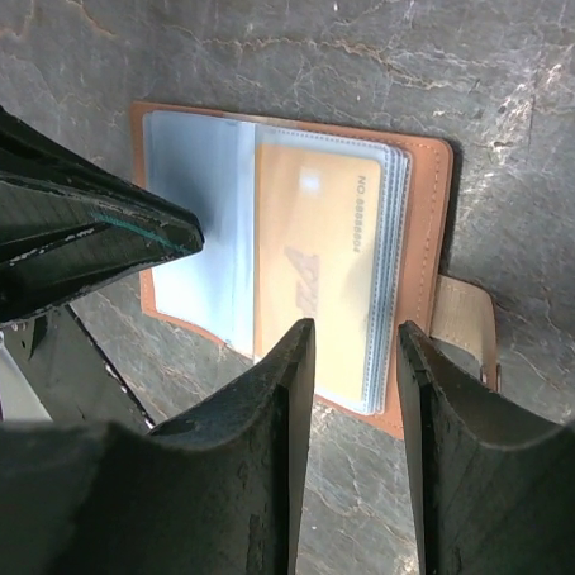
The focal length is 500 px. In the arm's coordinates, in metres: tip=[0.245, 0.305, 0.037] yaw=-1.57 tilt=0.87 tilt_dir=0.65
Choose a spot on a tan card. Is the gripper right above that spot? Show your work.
Tan card: pixel (317, 198)
Spot straight below the gripper: (388, 314)
Offset right in the image ≈ -0.027 m
Offset up in the image ≈ 0.037 m
Image right, in the arm's axes = (cos(yaw), sin(yaw)) = (cos(-1.57), sin(-1.57)) = (0.001, -1.000)
Image up, in the arm's axes = (-sin(yaw), cos(yaw)) = (1.000, 0.001)
Move = offset right × image right + offset up × image up = -0.027 × (0.001, -1.000) + 0.037 × (1.000, 0.001) = (0.037, 0.027) m
Goal = tip + move = (0.245, 0.305) + (0.037, 0.027) = (0.282, 0.332) m
Distance to move = √(0.037² + 0.027²) = 0.046 m
Lined up (within 0.02 m)? 0.046 ≥ 0.02, so no
